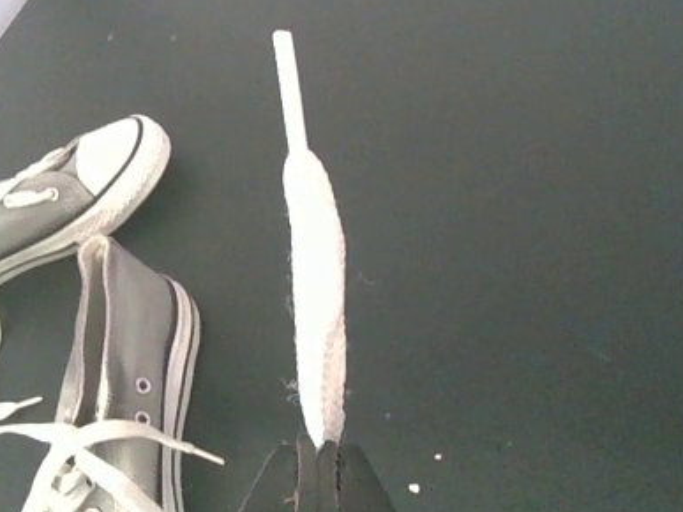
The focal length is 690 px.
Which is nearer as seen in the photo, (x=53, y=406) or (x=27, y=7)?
(x=53, y=406)

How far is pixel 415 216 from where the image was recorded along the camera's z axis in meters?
0.39

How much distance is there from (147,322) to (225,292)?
0.192 ft

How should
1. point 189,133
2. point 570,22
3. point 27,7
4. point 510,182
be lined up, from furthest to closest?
point 27,7 > point 189,133 > point 570,22 > point 510,182

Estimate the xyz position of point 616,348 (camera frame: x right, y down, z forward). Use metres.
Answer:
(0.120, 0.040, 0.309)

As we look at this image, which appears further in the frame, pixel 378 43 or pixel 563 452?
pixel 378 43

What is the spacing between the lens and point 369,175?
1.362 feet

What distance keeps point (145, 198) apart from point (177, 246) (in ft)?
0.20

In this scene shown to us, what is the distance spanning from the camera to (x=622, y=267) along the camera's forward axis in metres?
0.33

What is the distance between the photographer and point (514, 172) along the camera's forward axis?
1.235ft

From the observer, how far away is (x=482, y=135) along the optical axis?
15.64 inches

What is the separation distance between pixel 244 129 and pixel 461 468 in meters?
0.28

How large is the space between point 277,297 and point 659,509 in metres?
0.21

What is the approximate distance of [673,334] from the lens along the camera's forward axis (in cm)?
30.3

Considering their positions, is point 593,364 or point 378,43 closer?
point 593,364

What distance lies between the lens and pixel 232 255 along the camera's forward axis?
0.43 m

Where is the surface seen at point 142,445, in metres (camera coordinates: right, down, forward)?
(-0.096, 0.091, 0.328)

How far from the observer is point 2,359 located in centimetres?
46.1

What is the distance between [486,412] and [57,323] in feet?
0.96

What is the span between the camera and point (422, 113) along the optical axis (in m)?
0.42

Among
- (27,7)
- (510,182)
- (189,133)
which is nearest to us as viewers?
(510,182)

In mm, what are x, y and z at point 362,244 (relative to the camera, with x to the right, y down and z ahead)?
(11, -7, 391)

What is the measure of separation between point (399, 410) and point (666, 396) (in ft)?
0.38
